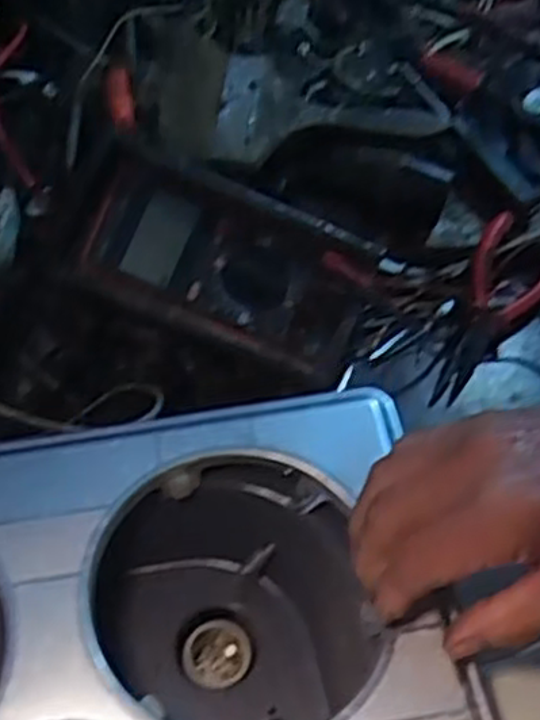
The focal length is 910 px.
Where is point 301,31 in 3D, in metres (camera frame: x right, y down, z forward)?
(0.027, -0.290, 0.809)

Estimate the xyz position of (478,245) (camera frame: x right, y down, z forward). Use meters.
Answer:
(0.153, -0.084, 0.682)

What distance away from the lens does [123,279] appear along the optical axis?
587 millimetres

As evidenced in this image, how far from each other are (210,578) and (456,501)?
181mm

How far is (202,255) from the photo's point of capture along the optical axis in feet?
1.958

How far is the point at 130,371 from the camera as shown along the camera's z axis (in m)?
0.661

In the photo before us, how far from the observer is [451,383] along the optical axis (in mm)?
648

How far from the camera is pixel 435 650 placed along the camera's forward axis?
0.400 m

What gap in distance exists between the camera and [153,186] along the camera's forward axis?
23.43 inches

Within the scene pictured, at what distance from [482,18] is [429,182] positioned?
253 millimetres

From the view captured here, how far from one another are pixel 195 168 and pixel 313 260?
10.1cm

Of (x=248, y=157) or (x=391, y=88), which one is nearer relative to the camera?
(x=248, y=157)

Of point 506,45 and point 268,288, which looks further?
point 506,45

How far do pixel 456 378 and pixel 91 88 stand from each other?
398mm

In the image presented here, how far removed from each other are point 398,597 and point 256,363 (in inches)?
10.08

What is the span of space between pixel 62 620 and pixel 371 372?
0.332m

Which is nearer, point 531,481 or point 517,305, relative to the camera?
point 531,481

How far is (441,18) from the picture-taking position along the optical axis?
821mm

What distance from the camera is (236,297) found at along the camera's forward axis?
0.599 meters

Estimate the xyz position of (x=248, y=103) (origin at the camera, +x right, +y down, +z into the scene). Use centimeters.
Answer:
(-1.6, -18.4, 65.4)

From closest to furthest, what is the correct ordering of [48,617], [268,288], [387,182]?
[48,617] < [268,288] < [387,182]

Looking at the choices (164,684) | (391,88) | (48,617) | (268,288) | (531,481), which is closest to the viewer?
(531,481)

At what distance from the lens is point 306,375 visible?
61.6 centimetres
